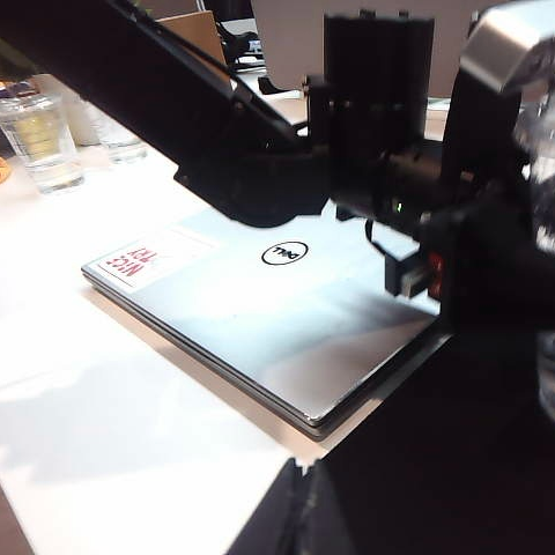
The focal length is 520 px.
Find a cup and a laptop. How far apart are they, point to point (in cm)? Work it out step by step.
Cup: pixel (31, 120), depth ≈ 68.7 cm
Laptop: pixel (286, 311), depth ≈ 36.8 cm
Offset in the image plane ≈ 43.6 cm
Depth offset = 68.7 - 36.8 = 31.9 cm
Total distance = √(offset in the image plane² + depth offset²) = √(43.6² + 31.9²) = 54.0 cm
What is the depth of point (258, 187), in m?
0.30
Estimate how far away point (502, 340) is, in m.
0.32
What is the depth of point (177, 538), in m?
0.24
